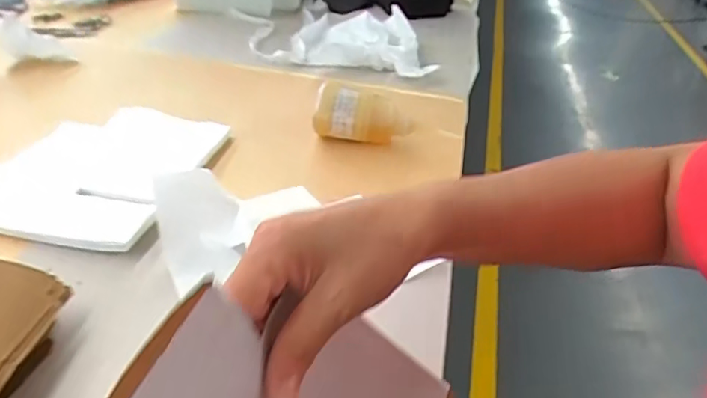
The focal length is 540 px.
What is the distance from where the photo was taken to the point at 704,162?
0.340 m

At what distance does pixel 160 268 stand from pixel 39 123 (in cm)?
31.8

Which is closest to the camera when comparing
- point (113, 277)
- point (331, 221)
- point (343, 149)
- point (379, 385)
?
point (331, 221)

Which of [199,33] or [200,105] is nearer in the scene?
[200,105]

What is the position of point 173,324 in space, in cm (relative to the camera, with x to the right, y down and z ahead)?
(-7.2, 5.0, 21.8)

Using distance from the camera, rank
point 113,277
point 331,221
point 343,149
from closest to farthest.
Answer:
1. point 331,221
2. point 113,277
3. point 343,149

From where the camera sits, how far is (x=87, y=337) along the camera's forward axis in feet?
1.340

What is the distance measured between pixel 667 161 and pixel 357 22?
0.647m

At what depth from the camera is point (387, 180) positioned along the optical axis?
73.3 cm

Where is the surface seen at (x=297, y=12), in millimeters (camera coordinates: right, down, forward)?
(-102, -339, 992)

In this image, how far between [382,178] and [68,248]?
0.388 m

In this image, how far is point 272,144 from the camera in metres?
0.688

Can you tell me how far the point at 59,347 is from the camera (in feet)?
1.304

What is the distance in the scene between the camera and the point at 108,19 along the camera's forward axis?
2.946 ft

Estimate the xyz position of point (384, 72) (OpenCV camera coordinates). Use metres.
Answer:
(0.048, -0.195, 0.840)

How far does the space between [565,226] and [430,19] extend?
762 mm

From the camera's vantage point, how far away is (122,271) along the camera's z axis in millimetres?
462

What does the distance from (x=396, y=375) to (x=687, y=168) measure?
0.232 meters

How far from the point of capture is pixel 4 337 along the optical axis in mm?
360

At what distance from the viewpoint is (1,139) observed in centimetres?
64.4

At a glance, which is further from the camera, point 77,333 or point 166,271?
point 166,271

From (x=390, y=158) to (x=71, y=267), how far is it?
38.6cm

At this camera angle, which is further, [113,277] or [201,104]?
[201,104]
